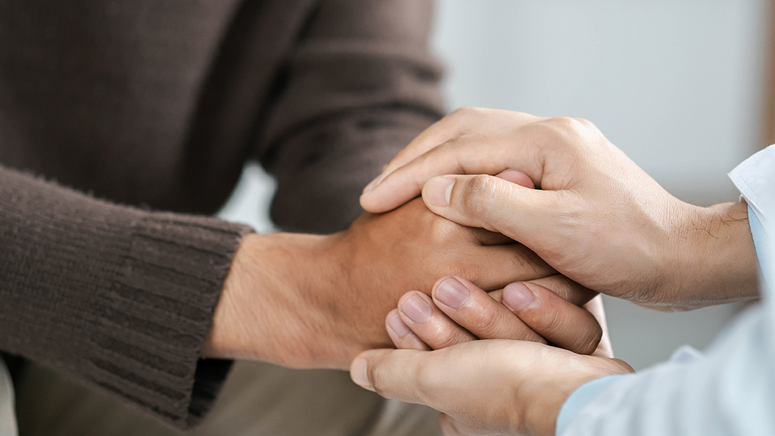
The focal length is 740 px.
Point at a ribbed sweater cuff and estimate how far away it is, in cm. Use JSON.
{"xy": [165, 316], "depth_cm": 35.9}
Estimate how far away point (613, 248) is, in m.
0.326
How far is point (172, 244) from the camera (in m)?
0.363
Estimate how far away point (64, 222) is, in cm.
36.9
